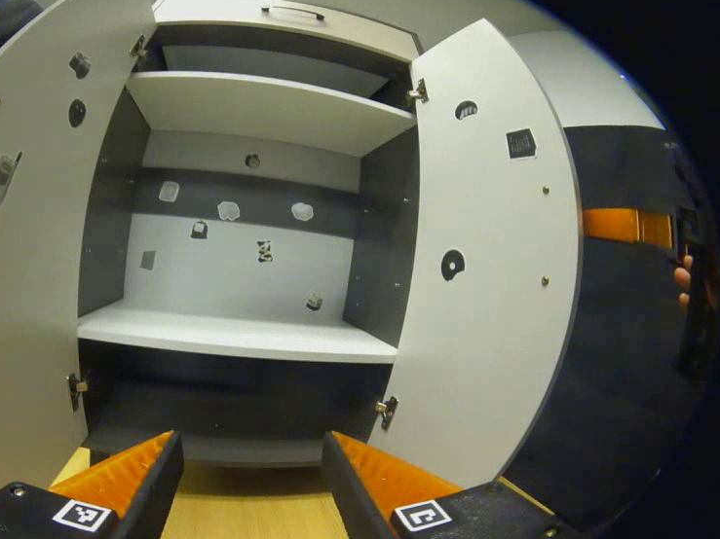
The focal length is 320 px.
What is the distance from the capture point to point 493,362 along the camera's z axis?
29.3 centimetres

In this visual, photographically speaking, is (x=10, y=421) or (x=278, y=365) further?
(x=278, y=365)

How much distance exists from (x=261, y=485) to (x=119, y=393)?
0.33 meters

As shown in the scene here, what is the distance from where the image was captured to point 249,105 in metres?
0.45

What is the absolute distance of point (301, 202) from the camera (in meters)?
0.64

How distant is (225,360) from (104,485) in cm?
55.7

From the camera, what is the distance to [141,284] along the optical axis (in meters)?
0.51

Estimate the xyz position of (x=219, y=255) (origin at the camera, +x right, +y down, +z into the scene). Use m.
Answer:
(-0.278, -0.036, 0.579)

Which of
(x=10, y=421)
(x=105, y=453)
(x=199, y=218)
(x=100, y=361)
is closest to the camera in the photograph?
(x=10, y=421)

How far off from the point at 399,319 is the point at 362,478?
39.1 centimetres

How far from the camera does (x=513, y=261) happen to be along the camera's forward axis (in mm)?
298

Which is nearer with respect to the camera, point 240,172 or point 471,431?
point 471,431

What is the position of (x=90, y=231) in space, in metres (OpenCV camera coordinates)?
(-0.353, -0.074, 0.302)

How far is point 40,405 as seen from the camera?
0.15 m

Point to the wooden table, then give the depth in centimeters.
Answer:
[236, 531], 27.7 centimeters

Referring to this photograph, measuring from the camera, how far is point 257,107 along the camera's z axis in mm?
461

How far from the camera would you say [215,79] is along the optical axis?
0.36m

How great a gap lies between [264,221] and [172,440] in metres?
0.56
